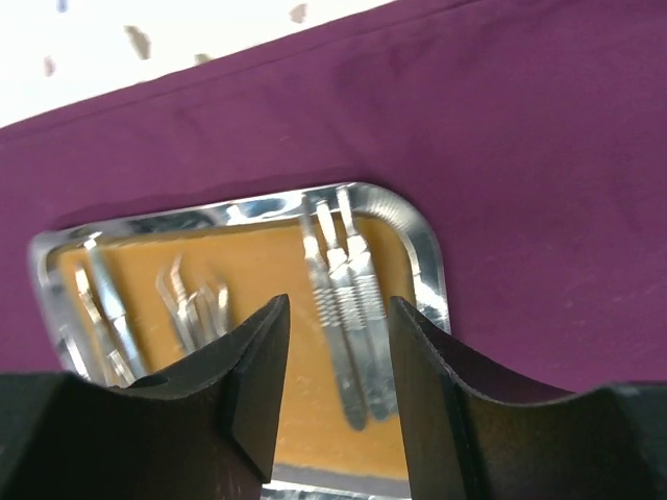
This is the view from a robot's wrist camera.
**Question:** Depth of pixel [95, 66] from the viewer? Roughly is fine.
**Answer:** 8in

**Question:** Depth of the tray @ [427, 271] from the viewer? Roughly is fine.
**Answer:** 7in

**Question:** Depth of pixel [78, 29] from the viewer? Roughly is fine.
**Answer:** 8in

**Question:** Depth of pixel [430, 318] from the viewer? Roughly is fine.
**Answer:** 7in

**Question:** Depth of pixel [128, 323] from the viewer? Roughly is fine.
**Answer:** 10in

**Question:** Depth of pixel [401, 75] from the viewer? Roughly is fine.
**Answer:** 6in

